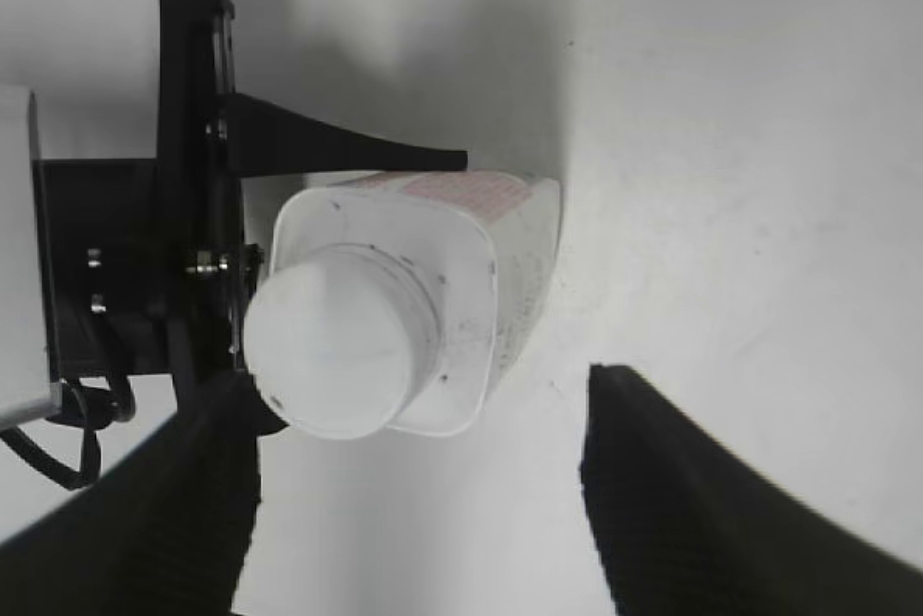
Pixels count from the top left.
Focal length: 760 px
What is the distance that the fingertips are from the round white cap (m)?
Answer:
0.027 meters
